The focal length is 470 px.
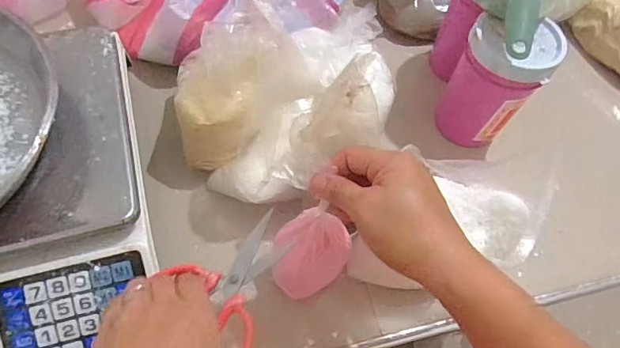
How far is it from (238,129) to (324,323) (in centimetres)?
20.7

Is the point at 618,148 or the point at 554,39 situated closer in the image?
the point at 554,39

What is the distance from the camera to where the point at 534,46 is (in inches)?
17.71

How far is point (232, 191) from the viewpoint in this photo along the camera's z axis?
47.3cm

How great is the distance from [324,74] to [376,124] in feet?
0.237

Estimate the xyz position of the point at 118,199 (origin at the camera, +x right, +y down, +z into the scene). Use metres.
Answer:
(-0.158, 0.021, 0.385)

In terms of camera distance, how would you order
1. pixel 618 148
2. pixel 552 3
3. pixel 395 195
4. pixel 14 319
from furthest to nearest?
pixel 618 148 > pixel 552 3 > pixel 14 319 > pixel 395 195

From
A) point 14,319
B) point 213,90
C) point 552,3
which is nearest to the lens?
point 14,319

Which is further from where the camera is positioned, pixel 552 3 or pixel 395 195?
pixel 552 3

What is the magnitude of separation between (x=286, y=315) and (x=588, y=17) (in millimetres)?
556

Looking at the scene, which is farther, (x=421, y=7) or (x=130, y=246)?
(x=421, y=7)

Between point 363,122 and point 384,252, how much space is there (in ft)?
0.630

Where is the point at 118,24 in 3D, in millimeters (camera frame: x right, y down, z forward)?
(-226, -176, 551)

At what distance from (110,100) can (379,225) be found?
28.3 centimetres

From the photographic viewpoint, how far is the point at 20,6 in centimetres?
55.9

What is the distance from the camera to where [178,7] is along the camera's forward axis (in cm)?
50.2

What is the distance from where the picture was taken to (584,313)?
1.292m

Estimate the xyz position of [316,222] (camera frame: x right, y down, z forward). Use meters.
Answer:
(0.006, 0.040, 0.385)

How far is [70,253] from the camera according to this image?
37.8cm

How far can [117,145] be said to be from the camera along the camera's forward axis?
40.6cm

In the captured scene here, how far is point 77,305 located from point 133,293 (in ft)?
0.283

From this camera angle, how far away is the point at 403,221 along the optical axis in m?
0.287

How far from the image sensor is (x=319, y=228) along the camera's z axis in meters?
0.386
